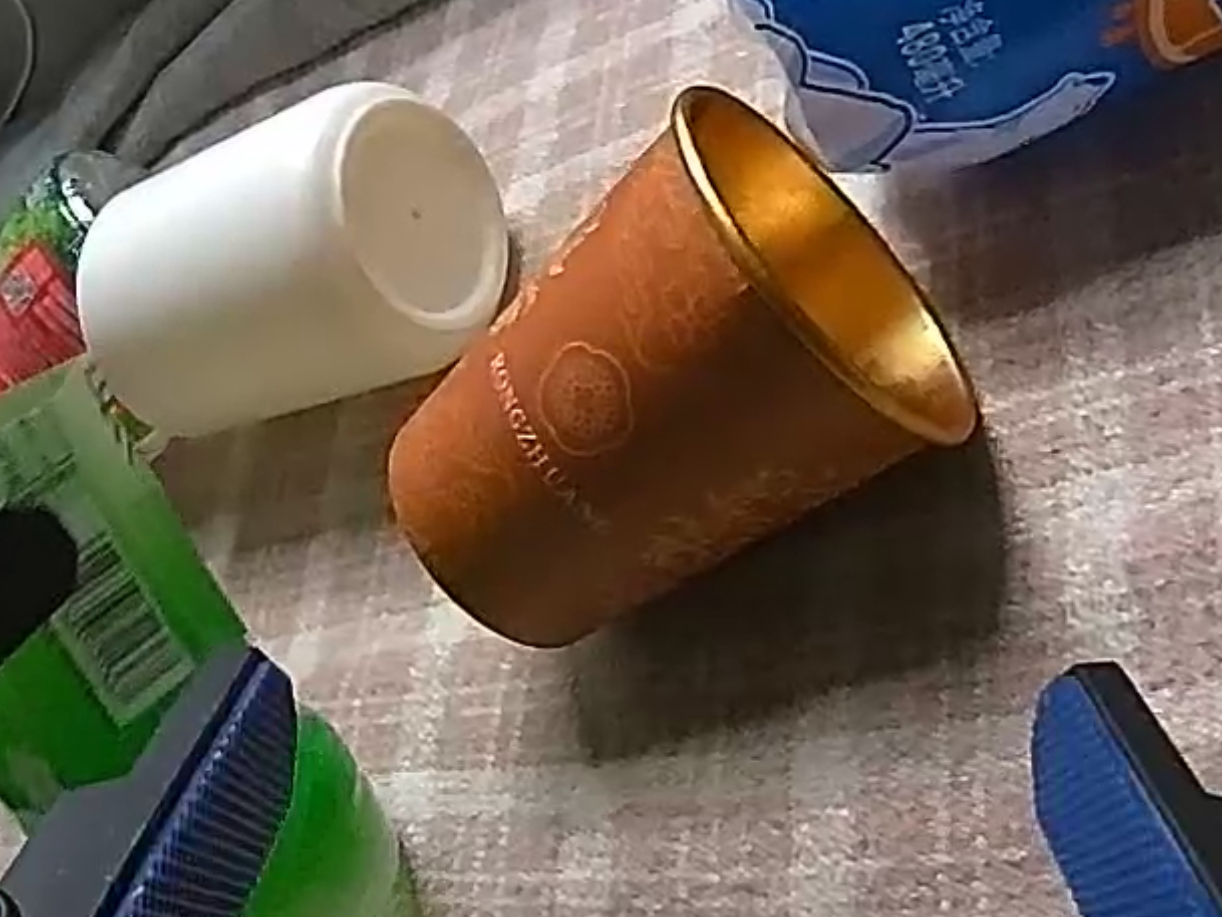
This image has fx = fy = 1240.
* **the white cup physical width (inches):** 2.6
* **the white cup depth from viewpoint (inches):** 10.0
